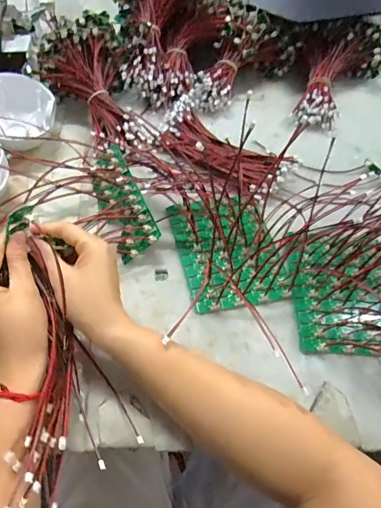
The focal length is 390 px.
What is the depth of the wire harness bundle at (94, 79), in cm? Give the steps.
Edge pixels: (83, 12), (140, 148)
Physical span ≈ 22.5 cm
Apparent span = √((140 − 83)² + (148 − 12)²) = 147 px
Depth = focal length × physical span ÷ apparent span = 390 × 22.5 ÷ 147 = 59.7 cm
